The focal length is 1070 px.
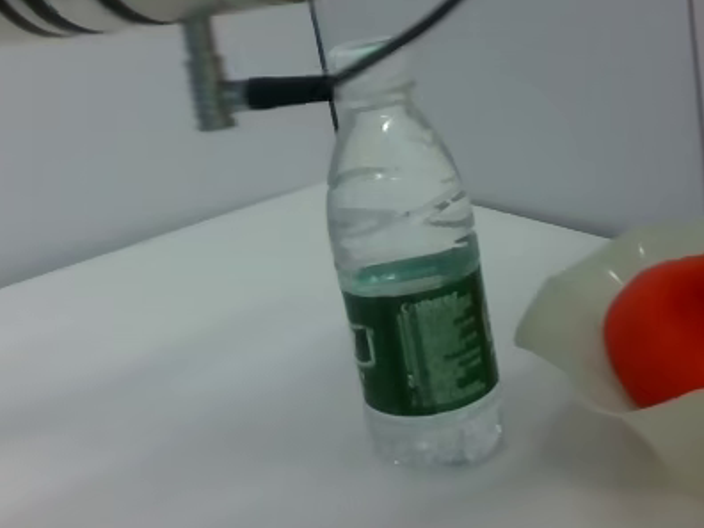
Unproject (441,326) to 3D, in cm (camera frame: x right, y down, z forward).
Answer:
(3.5, 2.4, 42.4)

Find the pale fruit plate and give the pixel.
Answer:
[575, 338]

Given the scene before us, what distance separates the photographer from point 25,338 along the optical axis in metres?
0.700

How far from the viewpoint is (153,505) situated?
0.469m

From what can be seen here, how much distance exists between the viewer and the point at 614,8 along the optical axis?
2.019ft

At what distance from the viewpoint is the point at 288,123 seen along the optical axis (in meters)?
0.916

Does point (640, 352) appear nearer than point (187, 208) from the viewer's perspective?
Yes

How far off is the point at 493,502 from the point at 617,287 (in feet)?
0.395

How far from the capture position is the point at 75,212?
84.8cm

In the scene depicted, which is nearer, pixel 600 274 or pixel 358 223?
pixel 358 223

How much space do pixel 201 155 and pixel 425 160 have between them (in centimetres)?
49.8

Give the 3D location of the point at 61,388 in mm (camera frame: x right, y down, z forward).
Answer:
(-164, 70, 612)

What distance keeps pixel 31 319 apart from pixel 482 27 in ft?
1.194

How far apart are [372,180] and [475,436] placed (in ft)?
0.376

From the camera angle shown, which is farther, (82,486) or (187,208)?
(187,208)

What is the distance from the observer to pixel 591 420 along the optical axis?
46.6cm

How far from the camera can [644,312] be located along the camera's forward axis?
17.05 inches

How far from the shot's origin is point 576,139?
679mm
